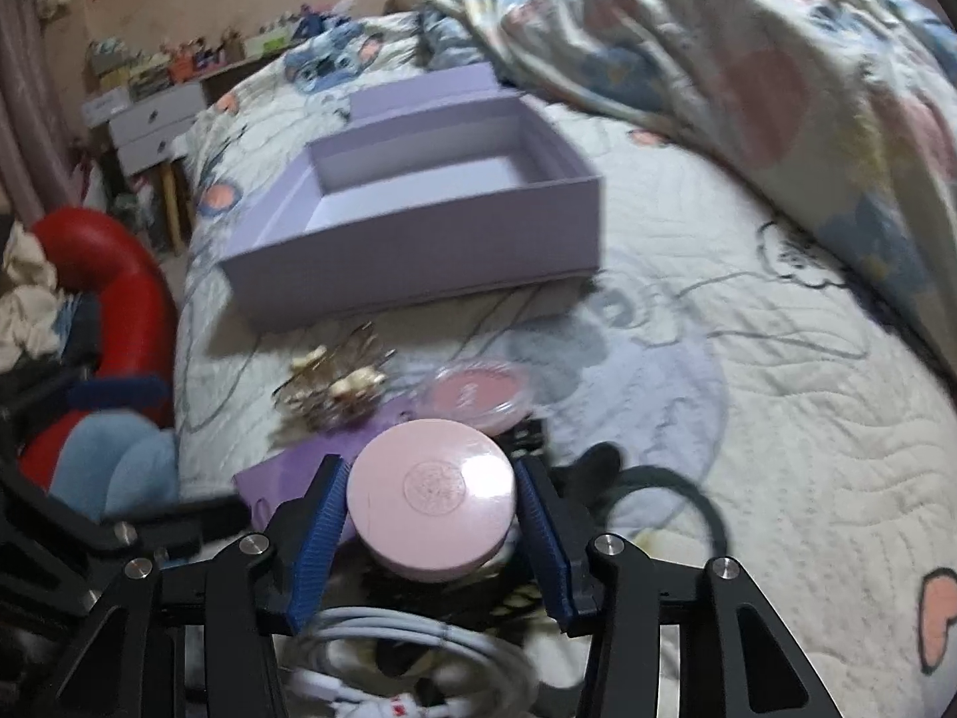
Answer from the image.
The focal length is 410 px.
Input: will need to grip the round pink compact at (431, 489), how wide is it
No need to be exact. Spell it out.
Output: five centimetres
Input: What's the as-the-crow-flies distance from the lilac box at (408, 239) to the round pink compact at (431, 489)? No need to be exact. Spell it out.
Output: fourteen centimetres
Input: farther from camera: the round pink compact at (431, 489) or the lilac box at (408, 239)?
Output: the lilac box
